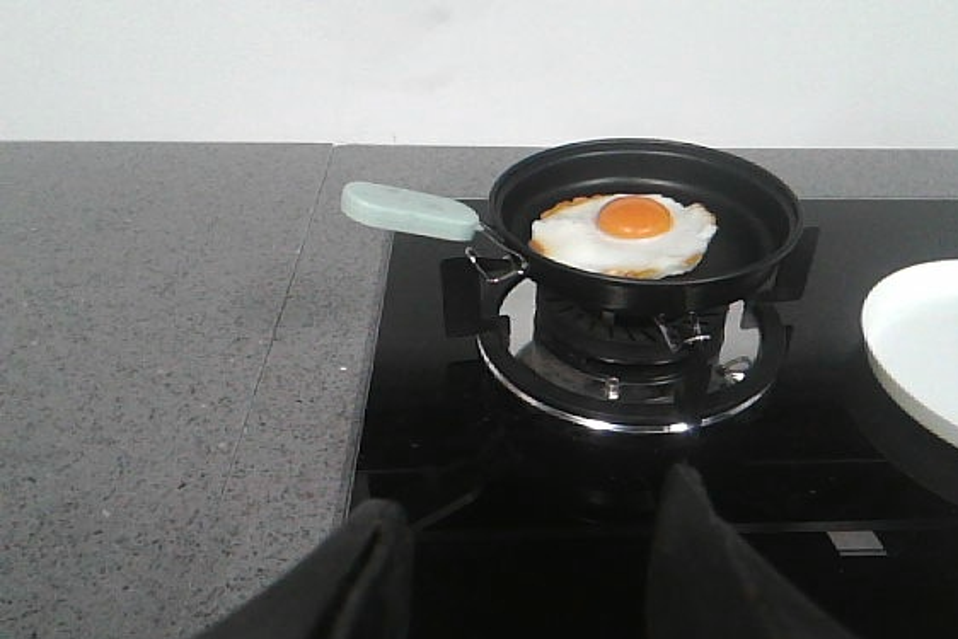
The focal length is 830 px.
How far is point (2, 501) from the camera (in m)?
0.387
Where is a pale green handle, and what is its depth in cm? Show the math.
Pixel: (377, 205)
Edges: (341, 199), (480, 224)
Apparent span = √((480 - 341)² + (224 - 199)²) = 141 px
Physical span ≈ 6.5 cm
Distance from the camera = focal length × physical span / apparent span = 830 × 6.5 / 141 = 38.3 cm
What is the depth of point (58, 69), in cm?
64.0
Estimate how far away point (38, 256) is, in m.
0.546
